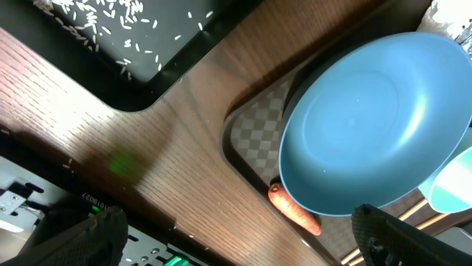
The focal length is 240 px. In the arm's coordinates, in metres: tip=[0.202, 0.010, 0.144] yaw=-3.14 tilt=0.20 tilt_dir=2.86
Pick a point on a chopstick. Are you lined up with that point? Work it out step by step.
Chopstick: at (418, 205)
Going straight down, the gripper lands at: (205, 89)
Gap right in the image ~ 0.326 m
Gap up in the image ~ -0.204 m
Image right, in the arm's axes = (cos(yaw), sin(yaw)) = (cos(-3.14), sin(-3.14)) = (-1.000, -0.002)
Image up, in the arm's axes = (-sin(yaw), cos(yaw)) = (0.002, -1.000)
Move = gap right * image right + gap up * image up = 0.326 * (-1.000, -0.002) + (-0.204) * (0.002, -1.000) = (-0.326, 0.203) m
Goal = tip + move = (0.202, 0.010) + (-0.326, 0.203) = (-0.124, 0.213) m
Length of the move = sqrt((-0.326)**2 + 0.203**2) = 0.384 m
Lined up (within 0.02 m)? 0.384 >= 0.02, so no
